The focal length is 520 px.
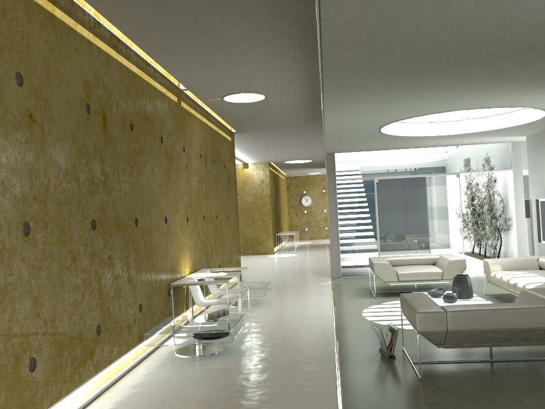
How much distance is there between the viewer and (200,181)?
8.39m

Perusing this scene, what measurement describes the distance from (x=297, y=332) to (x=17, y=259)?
3.74 metres

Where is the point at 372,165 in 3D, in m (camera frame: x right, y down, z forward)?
(2.15, -0.85, 11.17)

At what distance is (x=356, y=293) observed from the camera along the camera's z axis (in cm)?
897

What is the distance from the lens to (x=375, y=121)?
7.45 metres

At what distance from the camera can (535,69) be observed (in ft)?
16.1

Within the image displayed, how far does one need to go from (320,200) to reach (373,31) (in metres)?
22.8

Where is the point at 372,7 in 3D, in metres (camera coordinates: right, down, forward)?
(0.61, -1.21, 3.19)

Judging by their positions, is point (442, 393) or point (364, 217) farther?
point (364, 217)

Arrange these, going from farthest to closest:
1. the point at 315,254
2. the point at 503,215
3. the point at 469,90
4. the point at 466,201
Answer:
1. the point at 315,254
2. the point at 466,201
3. the point at 503,215
4. the point at 469,90

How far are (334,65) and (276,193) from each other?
1647 cm

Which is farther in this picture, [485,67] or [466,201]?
[466,201]

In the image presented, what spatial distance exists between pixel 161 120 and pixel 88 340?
3098 millimetres

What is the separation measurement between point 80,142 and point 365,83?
2712 millimetres

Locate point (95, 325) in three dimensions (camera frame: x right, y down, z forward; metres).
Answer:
(-1.49, 1.02, 4.41)

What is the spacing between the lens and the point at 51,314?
12.3 ft

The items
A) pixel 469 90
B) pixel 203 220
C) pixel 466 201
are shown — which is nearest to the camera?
pixel 469 90

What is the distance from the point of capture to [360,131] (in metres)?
8.35

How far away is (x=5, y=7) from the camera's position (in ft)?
11.2

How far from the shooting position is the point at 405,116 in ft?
23.4

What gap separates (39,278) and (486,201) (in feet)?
37.8

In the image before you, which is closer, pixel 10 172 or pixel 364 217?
pixel 10 172

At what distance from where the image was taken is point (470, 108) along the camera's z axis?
6.80 meters
